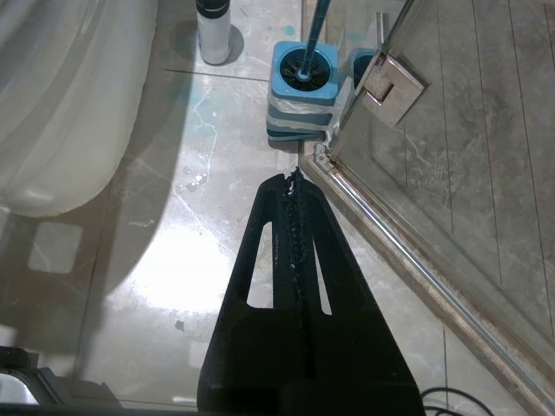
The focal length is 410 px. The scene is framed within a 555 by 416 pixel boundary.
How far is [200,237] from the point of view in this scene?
26.93 inches

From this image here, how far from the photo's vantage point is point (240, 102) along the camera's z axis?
2.568ft

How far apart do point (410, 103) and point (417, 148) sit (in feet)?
0.214

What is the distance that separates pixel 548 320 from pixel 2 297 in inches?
31.65

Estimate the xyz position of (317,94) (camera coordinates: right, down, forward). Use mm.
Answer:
(58, -165, 601)

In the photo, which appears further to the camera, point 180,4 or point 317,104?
point 180,4

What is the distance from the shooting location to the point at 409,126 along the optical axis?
0.534 metres

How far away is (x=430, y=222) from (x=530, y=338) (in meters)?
0.218

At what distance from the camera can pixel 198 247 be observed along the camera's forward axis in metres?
0.678

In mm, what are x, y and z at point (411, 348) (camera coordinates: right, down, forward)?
(209, 221, 651)

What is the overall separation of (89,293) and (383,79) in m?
0.537

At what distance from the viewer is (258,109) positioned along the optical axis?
0.781m

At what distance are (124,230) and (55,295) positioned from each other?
14.7 cm

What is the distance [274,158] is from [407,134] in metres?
0.268

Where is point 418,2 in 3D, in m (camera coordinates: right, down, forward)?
(0.137, -0.199, 0.405)

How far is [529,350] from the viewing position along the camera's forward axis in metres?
0.623

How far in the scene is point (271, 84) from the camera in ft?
1.988

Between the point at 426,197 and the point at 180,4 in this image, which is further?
the point at 180,4

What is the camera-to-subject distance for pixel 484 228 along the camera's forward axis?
556 mm
